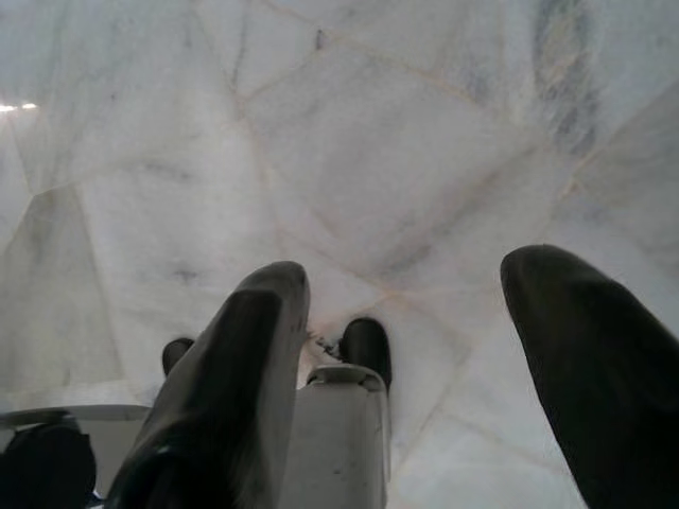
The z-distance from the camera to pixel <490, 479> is 0.621 metres.
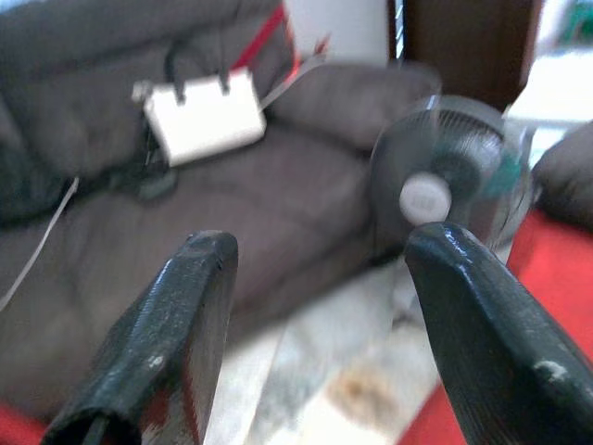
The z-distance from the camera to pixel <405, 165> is 0.787 metres.
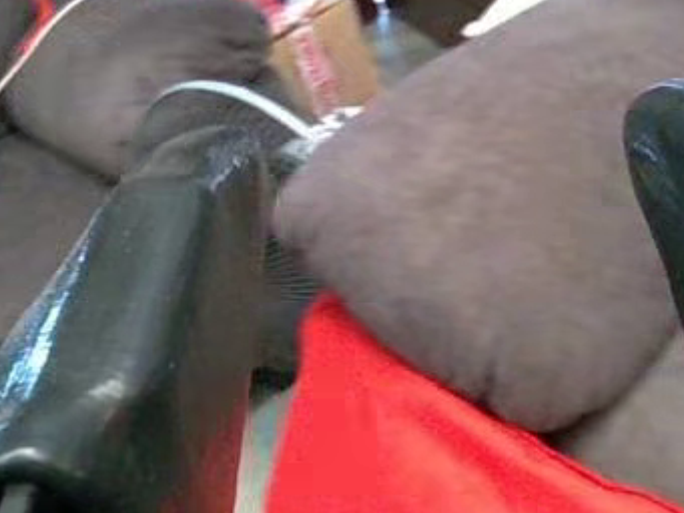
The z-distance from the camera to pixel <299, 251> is 0.595 metres.
